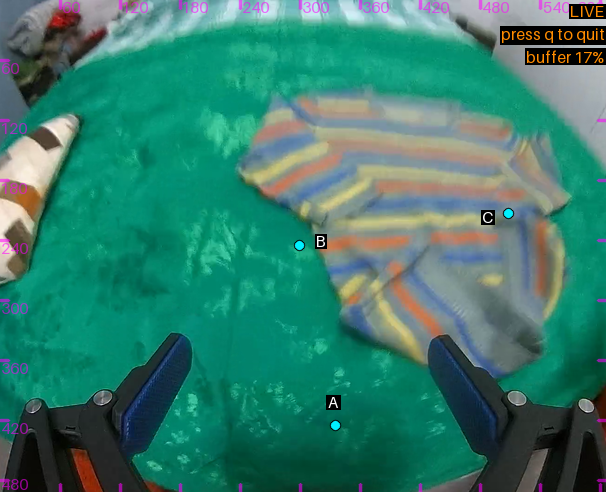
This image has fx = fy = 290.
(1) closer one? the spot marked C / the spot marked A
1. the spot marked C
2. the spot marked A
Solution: 2. the spot marked A
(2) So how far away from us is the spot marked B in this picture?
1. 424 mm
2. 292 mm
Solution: 2. 292 mm
